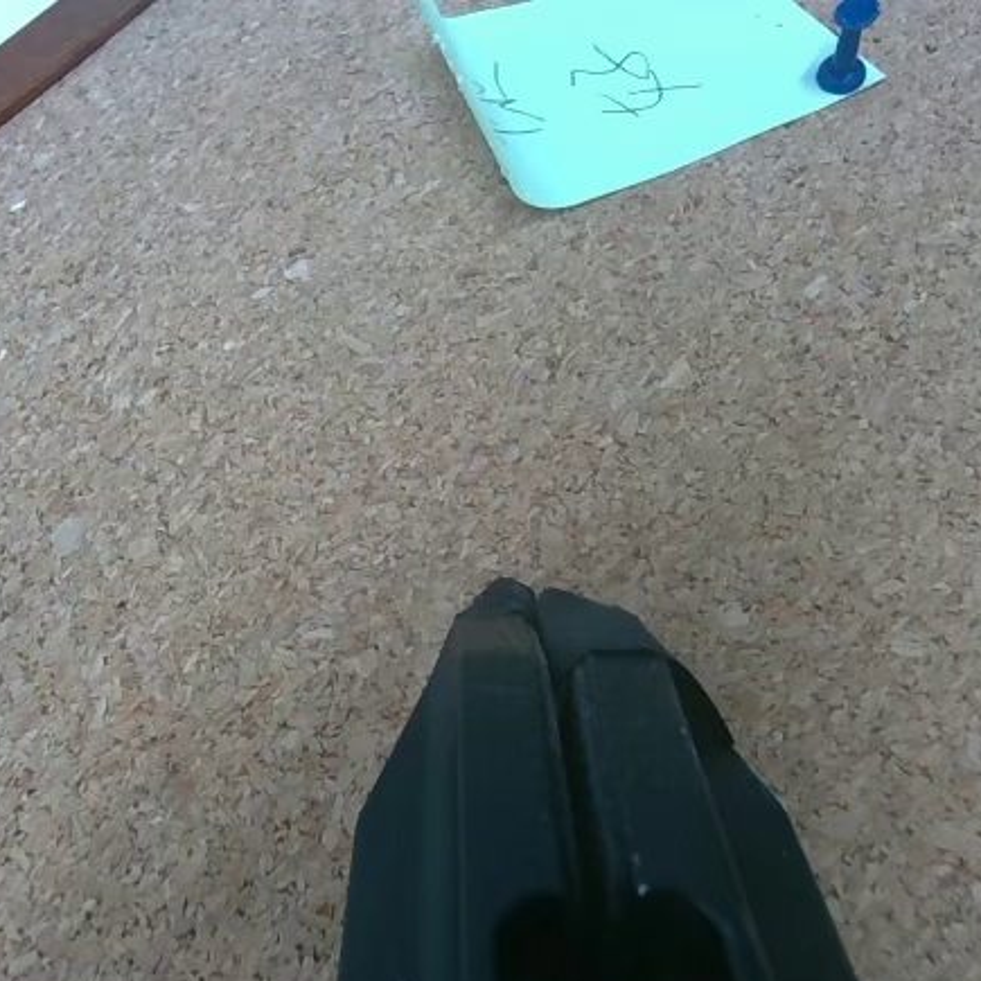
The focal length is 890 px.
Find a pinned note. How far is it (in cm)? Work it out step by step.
Location: (641, 89)
Edges: (467, 104), (831, 104)
Apparent size = 831 − 467 = 364 px
Actual size ≈ 6.0 cm
Distance = focal length × actual size / apparent size = 890 × 6.0 / 364 = 14.7 cm
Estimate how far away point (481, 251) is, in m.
0.14
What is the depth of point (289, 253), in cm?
14.2
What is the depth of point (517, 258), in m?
0.14
